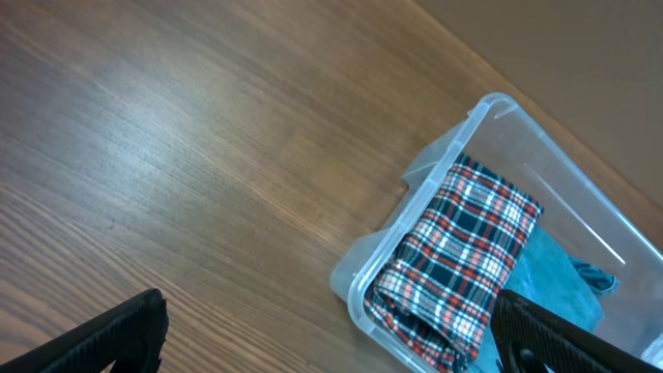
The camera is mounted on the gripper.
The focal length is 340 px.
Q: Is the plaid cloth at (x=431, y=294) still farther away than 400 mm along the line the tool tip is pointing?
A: no
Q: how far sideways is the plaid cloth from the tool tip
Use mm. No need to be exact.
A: 106 mm to the right
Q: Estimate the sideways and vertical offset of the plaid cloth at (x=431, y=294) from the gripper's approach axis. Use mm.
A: 106 mm to the right and 189 mm down
